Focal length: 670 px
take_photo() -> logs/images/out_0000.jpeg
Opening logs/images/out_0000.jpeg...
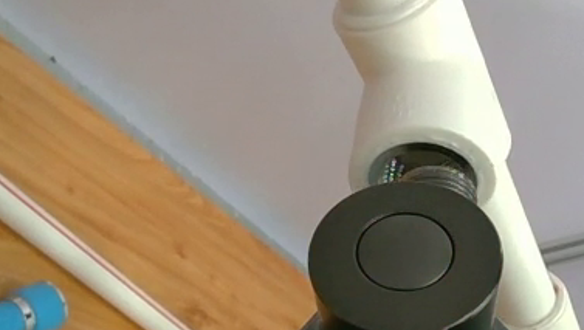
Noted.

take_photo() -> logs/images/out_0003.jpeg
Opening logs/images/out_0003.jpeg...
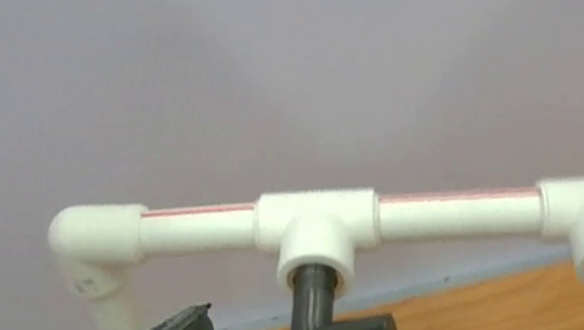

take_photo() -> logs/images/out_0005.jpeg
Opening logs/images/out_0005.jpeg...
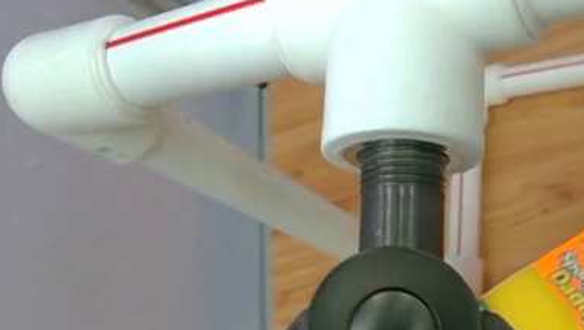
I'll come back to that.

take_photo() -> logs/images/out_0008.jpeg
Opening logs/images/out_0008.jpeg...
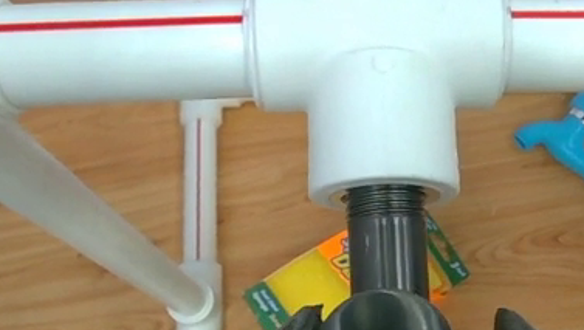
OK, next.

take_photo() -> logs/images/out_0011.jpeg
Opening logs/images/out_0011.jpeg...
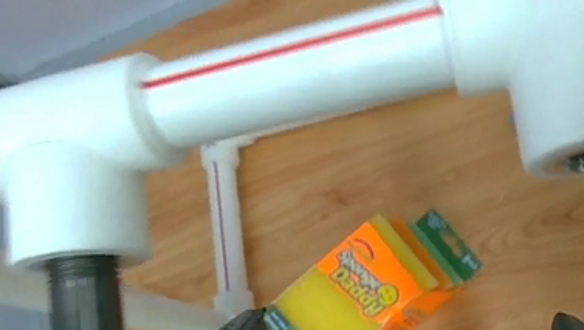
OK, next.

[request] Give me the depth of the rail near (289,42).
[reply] Along the camera's viewing axis, the rail near (289,42) is 18.7 cm out.
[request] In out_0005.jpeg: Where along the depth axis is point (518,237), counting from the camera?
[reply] The camera is separated from point (518,237) by 51.6 cm.
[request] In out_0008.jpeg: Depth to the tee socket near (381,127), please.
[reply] The z-distance from the camera to the tee socket near (381,127) is 15.6 cm.
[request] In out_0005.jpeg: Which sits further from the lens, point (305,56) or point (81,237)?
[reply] Ranking point (81,237) and point (305,56) by depth, the farther comes out as point (81,237).
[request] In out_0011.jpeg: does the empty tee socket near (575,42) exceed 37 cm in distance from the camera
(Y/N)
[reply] N
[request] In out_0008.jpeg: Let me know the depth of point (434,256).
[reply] Seen from the camera, point (434,256) lies at a depth of 53.1 cm.
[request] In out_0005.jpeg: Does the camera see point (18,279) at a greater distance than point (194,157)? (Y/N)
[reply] Y
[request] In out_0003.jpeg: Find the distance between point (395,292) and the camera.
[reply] The depth of point (395,292) is 84.0 cm.
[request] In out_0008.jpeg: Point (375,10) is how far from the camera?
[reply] Point (375,10) lies at roughly 16.2 cm from the camera.
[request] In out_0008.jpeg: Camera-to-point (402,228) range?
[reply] From the lens, point (402,228) is about 15.5 cm away.
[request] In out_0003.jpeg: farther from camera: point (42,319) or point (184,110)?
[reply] Given point (42,319) and point (184,110), the farther one from the lens is point (42,319).
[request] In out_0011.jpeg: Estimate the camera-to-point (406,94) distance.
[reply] The distance from the camera to point (406,94) is 18.3 cm.
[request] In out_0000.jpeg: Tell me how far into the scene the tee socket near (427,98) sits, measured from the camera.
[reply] The estimated depth of the tee socket near (427,98) from the camera is 16.7 cm.
